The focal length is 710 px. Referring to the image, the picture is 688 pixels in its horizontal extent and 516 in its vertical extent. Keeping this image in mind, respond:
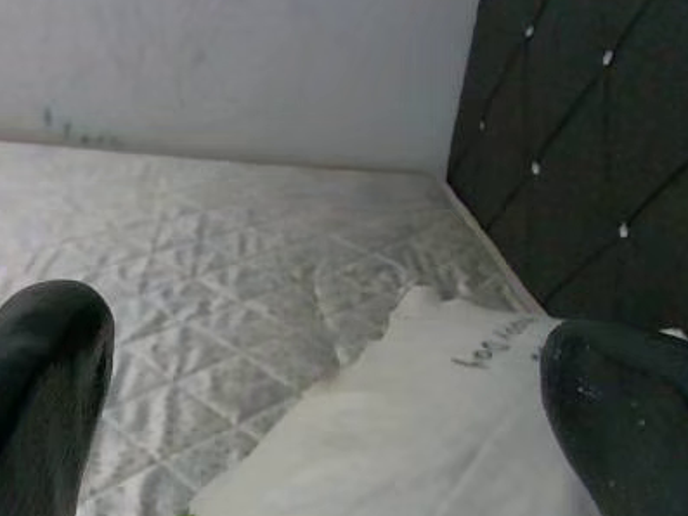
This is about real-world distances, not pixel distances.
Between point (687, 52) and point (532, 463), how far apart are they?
1.684 ft

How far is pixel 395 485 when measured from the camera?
1.424 feet

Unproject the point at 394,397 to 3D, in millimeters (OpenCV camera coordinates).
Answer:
(37, 106, 534)

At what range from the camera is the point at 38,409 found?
7.1cm

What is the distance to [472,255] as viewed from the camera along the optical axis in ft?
3.843

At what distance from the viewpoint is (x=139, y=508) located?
0.585 m

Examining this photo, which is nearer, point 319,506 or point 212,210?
point 319,506

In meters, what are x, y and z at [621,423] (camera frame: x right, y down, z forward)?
(0.033, 0.020, 0.086)

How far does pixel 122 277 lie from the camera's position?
949mm

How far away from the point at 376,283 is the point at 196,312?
282 mm

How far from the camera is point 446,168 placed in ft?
4.949

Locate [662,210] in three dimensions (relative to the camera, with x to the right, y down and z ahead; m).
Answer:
(0.338, -0.050, 0.779)

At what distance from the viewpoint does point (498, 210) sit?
120.7cm

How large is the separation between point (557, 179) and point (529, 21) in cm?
29.6

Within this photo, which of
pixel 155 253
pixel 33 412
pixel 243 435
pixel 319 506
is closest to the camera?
pixel 33 412

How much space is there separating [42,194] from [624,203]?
902 mm

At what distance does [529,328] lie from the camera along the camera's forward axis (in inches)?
25.81

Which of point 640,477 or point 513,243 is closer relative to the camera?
point 640,477

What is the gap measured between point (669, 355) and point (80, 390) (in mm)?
71

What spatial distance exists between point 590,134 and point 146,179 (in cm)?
77.7

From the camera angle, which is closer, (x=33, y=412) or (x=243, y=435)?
(x=33, y=412)

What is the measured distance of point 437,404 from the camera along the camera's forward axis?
518mm

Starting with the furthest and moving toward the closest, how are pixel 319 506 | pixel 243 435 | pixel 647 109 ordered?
pixel 647 109 > pixel 243 435 > pixel 319 506
